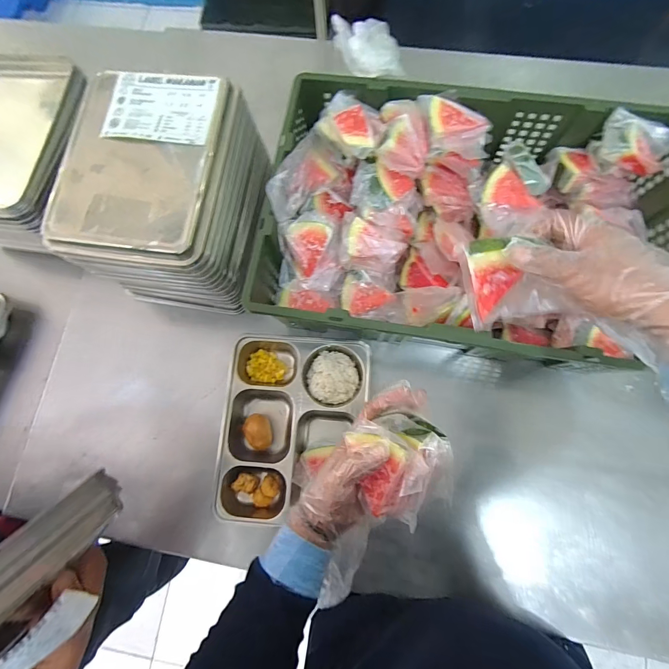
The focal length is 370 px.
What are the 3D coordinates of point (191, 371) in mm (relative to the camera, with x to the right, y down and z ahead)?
(-248, 65, 638)

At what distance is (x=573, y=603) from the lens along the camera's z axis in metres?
0.526

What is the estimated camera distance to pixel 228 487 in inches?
21.87

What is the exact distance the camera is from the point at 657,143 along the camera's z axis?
517 millimetres

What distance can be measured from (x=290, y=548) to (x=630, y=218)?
0.633 metres

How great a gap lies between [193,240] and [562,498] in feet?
2.132

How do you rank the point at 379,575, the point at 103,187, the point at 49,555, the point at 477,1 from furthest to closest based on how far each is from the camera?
the point at 477,1
the point at 379,575
the point at 103,187
the point at 49,555

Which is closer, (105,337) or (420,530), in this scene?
(420,530)

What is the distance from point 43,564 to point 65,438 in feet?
1.364

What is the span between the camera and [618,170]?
525mm

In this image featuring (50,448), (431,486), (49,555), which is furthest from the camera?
(50,448)

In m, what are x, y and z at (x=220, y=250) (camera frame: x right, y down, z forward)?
(-0.161, -0.118, 0.518)

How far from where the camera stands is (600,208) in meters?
0.561

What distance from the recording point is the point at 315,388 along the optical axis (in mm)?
581

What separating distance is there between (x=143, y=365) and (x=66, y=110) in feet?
1.388

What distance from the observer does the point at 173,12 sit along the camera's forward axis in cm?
182.0

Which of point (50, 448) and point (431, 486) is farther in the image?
point (50, 448)

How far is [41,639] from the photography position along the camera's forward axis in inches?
12.23

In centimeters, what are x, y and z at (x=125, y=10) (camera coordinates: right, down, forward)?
(-109.6, -169.5, 191.8)

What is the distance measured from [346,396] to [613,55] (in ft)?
7.338

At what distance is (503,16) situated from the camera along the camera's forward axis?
1.747 metres

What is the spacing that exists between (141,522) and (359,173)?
63.2 cm

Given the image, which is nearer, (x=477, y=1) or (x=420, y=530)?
(x=420, y=530)
